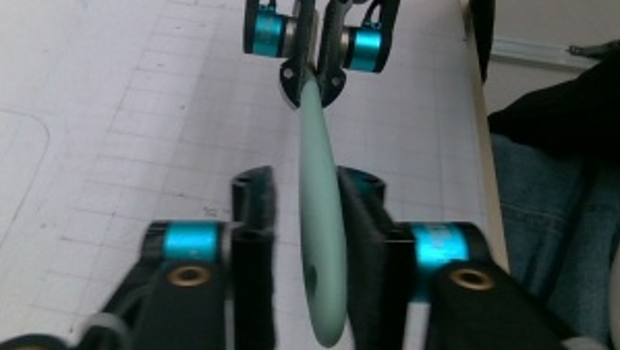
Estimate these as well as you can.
Prompt: Can you see whether pixel x=442, y=90 or pixel x=127, y=154 is farther from the camera?
Response: pixel x=442, y=90

Prompt: Can you see whether pixel x=426, y=40 or pixel x=50, y=141 is farther from the camera?
Response: pixel x=426, y=40

Prompt: Please determine how far apart pixel x=504, y=203 and pixel x=442, y=90 are. In cm, please.
Response: 10.8

Prompt: Tell me how far into the scene pixel x=592, y=85 sits, measured from the camera. In cm, please.
Response: 37.9

Prompt: distance from pixel x=426, y=40 to pixel x=592, y=85 in cm?
Response: 13.6

Prompt: What distance is pixel x=504, y=203 from the camera at in cm?
Response: 37.1

Prompt: What's the depth to pixel x=115, y=36 in cm?
Response: 33.0

